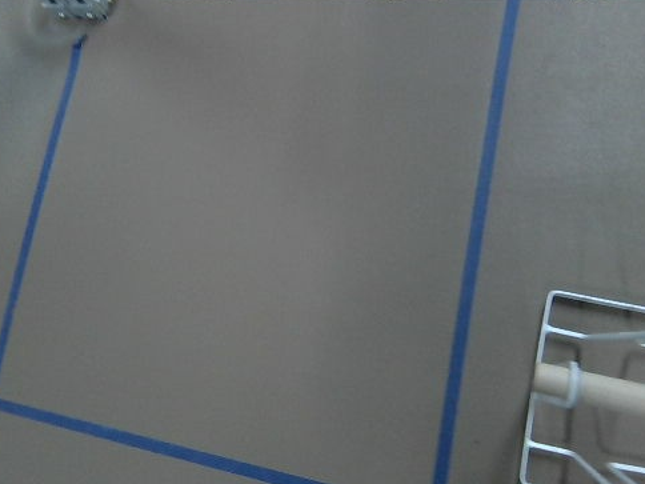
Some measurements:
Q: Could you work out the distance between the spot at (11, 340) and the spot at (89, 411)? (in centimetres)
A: approximately 11 cm
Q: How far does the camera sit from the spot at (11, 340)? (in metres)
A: approximately 0.54 m
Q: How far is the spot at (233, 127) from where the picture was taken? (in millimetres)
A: approximately 533 mm
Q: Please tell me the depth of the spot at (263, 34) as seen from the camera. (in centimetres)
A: approximately 55 cm
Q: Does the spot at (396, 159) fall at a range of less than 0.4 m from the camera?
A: no
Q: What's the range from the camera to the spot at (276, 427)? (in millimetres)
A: approximately 466 mm
